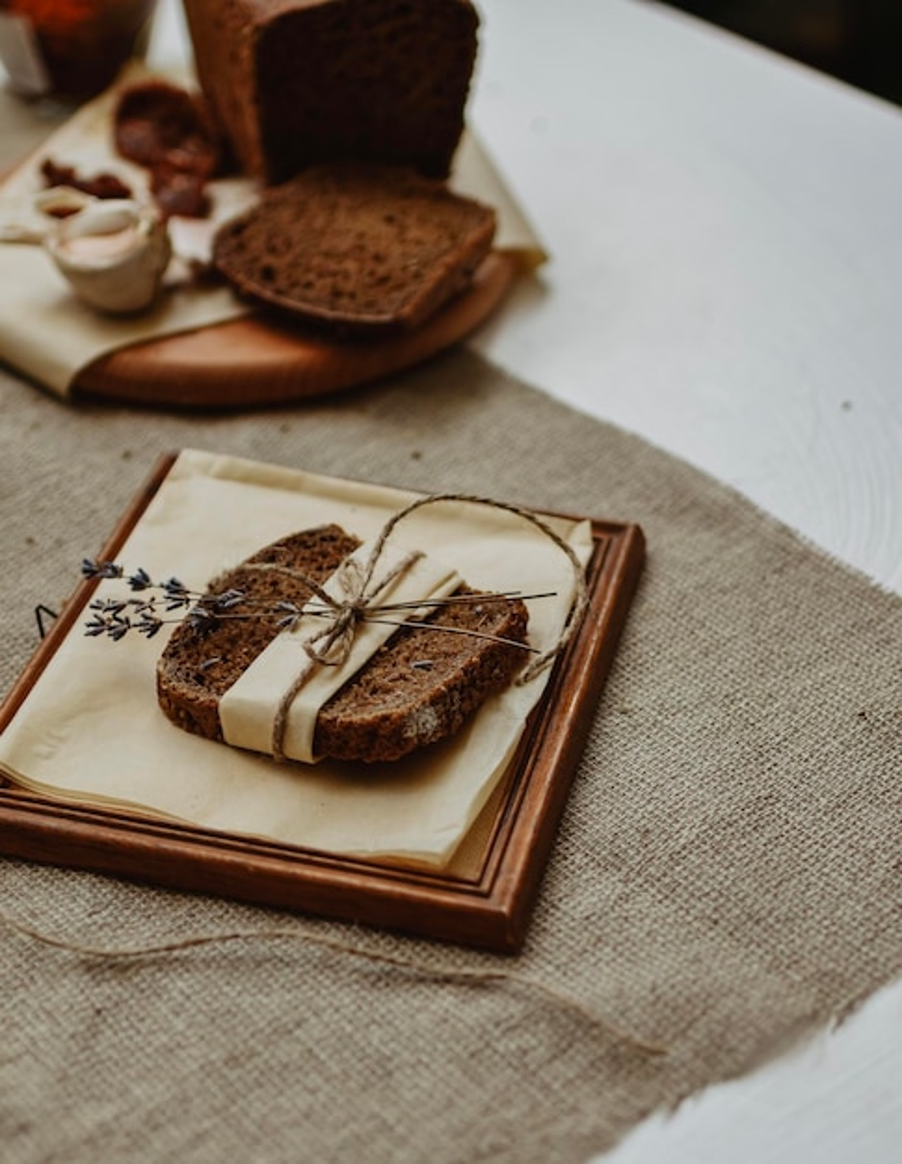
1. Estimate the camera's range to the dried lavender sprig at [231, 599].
0.663 meters
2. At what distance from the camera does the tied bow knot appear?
0.656 meters
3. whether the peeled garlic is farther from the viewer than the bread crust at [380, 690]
yes
